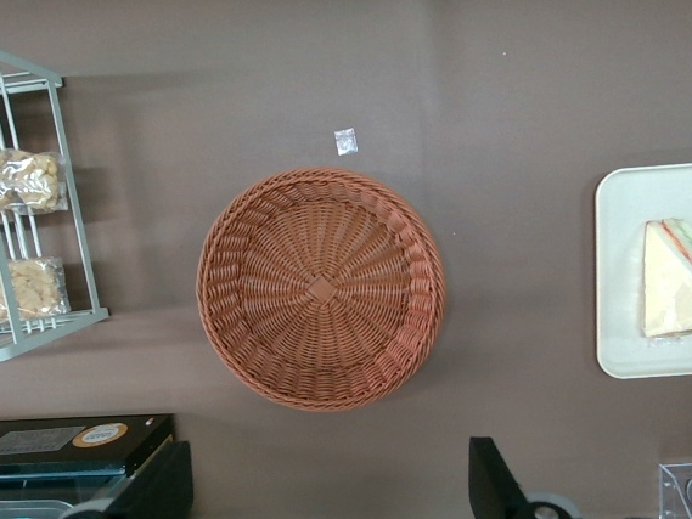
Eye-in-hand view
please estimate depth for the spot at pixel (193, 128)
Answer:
Close to 60.6 centimetres.
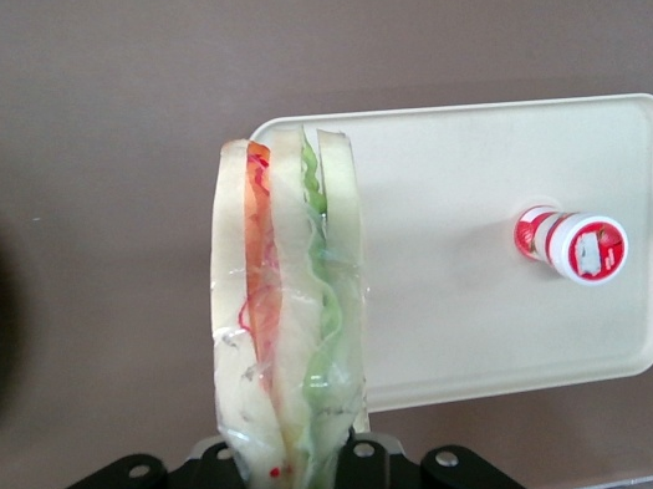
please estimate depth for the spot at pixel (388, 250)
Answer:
Close to 42.2 centimetres.
